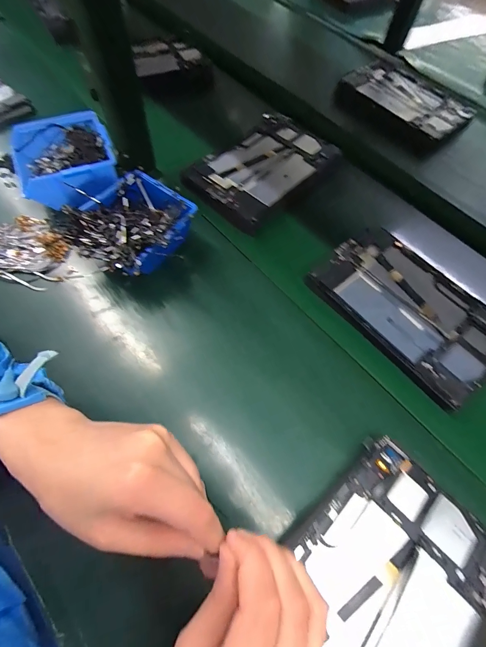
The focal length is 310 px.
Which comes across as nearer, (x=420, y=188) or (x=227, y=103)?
(x=420, y=188)

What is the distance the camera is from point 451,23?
0.854 meters

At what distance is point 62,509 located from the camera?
0.170 m

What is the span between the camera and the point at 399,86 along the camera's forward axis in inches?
26.46

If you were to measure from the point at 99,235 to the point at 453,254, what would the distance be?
26.25 inches

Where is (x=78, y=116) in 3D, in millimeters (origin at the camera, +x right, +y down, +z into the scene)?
(-243, -307, 465)

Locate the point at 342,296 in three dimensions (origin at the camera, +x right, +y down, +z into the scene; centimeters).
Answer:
(13.0, -3.5, 40.9)

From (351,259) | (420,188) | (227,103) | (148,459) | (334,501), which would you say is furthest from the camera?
(227,103)

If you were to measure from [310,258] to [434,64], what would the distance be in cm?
69.8

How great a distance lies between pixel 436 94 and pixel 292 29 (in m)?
0.971

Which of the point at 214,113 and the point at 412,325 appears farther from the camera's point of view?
the point at 214,113

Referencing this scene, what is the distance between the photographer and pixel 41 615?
276mm

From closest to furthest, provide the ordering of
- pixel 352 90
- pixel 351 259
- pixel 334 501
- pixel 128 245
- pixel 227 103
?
pixel 334 501
pixel 128 245
pixel 351 259
pixel 352 90
pixel 227 103

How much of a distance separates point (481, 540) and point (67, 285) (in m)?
0.543

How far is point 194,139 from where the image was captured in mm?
1041

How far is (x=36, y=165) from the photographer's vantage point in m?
0.475

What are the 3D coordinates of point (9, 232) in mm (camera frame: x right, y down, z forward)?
(-335, -131, 449)

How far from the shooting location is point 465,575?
284 millimetres

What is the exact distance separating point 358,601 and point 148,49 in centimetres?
95.6

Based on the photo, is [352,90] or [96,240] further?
[352,90]

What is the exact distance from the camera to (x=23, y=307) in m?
0.435

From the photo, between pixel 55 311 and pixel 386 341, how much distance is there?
1.463 feet

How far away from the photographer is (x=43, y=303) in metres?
0.429
